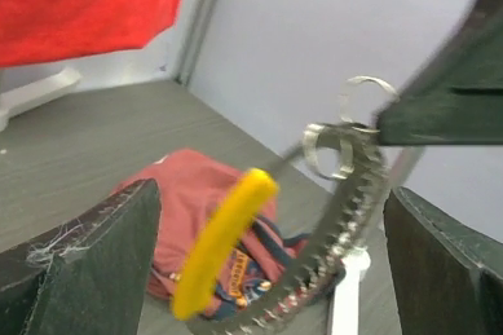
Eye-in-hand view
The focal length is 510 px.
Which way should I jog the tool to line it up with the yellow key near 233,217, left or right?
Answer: The answer is left.
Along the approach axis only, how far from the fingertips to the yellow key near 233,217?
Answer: The yellow key near 233,217 is 1.5 cm ahead.
